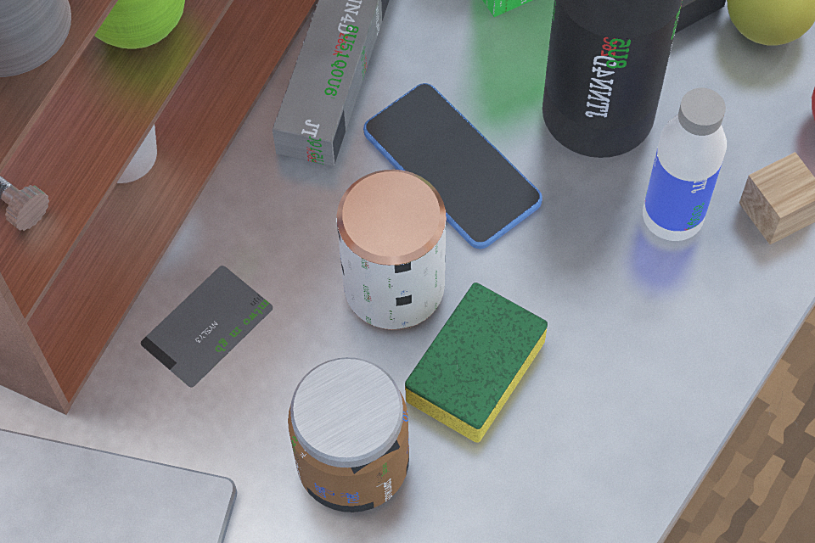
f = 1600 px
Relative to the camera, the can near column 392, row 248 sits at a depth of 106.8 centimeters.
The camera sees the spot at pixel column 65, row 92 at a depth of 108.6 centimeters.
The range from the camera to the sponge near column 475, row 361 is 111.4 centimeters.
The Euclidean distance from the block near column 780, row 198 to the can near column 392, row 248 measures 29.8 centimeters.
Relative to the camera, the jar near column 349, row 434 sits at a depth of 102.0 centimeters.
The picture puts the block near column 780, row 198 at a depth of 116.1 centimeters.
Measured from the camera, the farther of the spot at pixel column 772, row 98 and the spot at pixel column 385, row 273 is the spot at pixel column 772, row 98.
